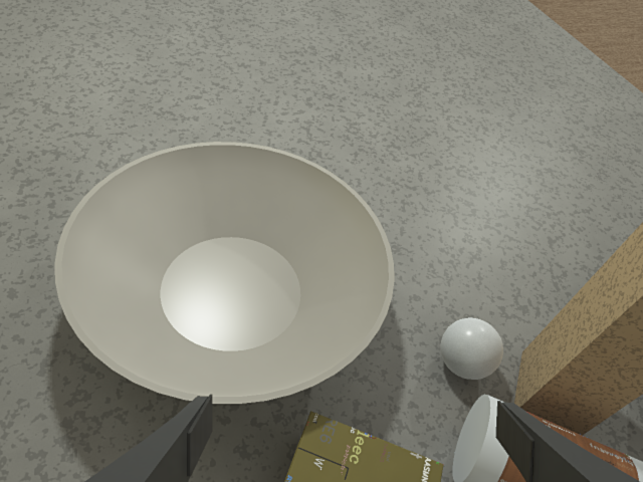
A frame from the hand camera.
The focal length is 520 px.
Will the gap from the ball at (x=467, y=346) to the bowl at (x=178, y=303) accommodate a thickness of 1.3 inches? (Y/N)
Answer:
Y
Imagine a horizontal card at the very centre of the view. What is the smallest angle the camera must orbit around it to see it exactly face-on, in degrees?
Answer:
42 deg
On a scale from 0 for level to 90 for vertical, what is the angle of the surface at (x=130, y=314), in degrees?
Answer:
38 deg
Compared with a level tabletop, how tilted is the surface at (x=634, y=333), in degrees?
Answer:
90 deg
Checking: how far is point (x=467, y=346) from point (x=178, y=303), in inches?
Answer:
8.0 inches
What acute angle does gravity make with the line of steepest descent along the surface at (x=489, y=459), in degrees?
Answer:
48 deg
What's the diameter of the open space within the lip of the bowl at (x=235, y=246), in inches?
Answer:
8.3 inches
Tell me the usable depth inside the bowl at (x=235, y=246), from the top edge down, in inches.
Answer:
1.9 inches
